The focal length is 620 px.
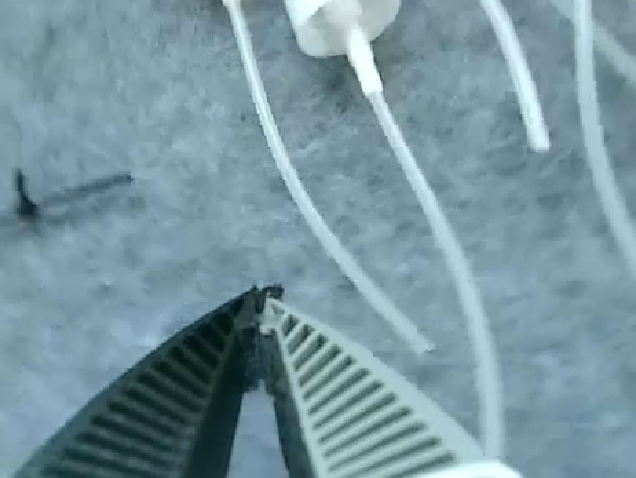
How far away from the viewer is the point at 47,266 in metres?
0.167

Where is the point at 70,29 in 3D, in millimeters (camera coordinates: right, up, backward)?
(-69, 58, -169)

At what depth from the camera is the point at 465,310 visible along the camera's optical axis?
0.132 metres

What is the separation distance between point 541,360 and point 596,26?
0.222 ft

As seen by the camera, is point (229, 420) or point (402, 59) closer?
point (229, 420)

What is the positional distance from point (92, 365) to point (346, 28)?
0.346 feet

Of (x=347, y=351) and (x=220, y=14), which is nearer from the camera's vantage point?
(x=347, y=351)

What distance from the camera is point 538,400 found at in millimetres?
127

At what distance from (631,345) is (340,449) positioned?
0.215 feet

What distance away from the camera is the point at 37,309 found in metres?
0.168

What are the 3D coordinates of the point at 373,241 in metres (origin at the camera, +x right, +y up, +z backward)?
(0.012, -0.001, -0.139)

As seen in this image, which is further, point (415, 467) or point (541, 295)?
point (541, 295)

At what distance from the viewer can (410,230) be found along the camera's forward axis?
0.447 ft

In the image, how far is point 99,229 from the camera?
0.162 m

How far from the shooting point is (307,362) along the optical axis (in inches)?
4.23

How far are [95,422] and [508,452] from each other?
0.081 metres

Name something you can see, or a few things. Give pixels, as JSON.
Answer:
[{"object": "cable tie", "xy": [24, 197]}]

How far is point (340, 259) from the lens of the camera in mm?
141
